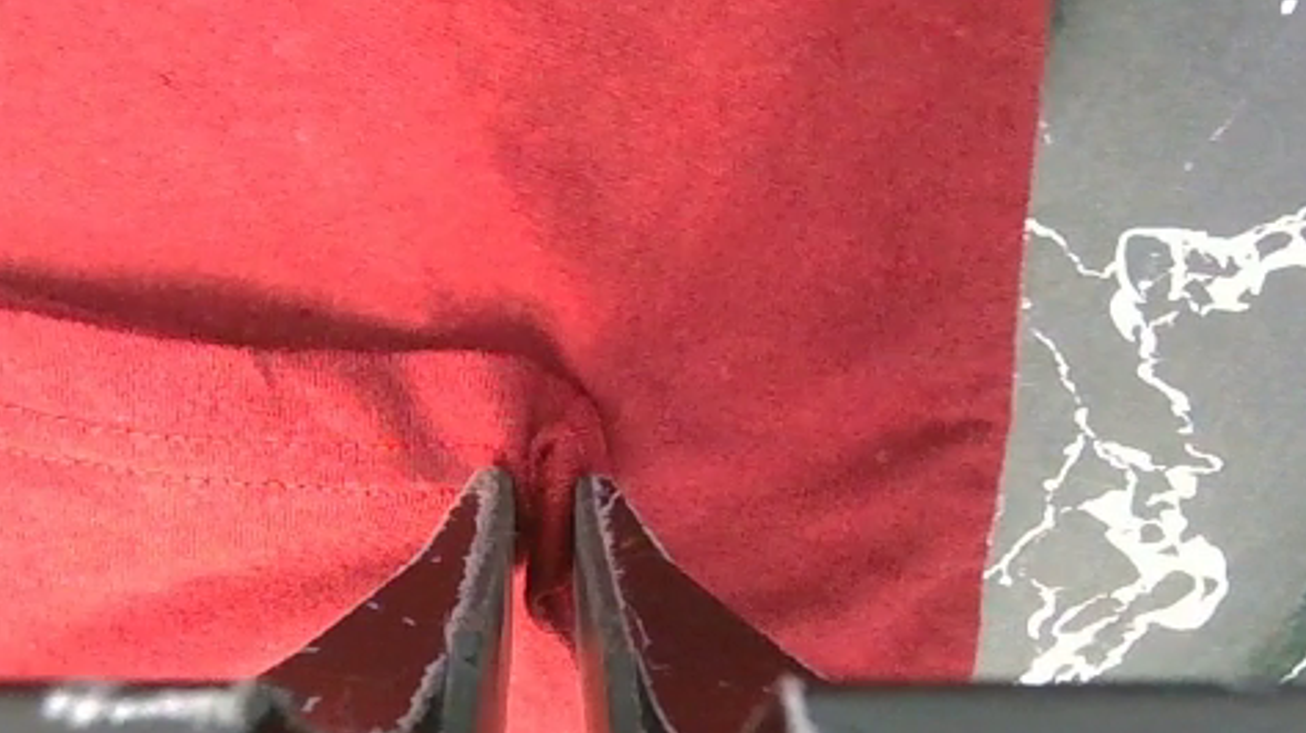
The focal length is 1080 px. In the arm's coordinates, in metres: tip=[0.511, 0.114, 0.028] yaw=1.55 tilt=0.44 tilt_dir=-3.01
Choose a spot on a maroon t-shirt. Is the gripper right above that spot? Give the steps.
Maroon t-shirt: pixel (351, 15)
Where the gripper would land: (544, 470)
Gap right in the picture ≈ -0.024 m
Gap up in the picture ≈ 0.062 m
Picture right, in the arm's axes = (cos(yaw), sin(yaw)) = (cos(1.55), sin(1.55)) = (0.021, 1.000)
Picture up, in the arm's axes = (-sin(yaw), cos(yaw)) = (-1.000, 0.021)
Move = gap right * picture right + gap up * picture up = -0.024 * (0.021, 1.000) + 0.062 * (-1.000, 0.021) = (-0.063, -0.023) m
Target = tip + move = (0.511, 0.114) + (-0.063, -0.023) = (0.448, 0.091) m
Distance to move = sqrt((-0.063)^2 + (-0.023)^2) = 0.067 m
Lined up (within 0.02 m)? 0.067 >= 0.02, so no
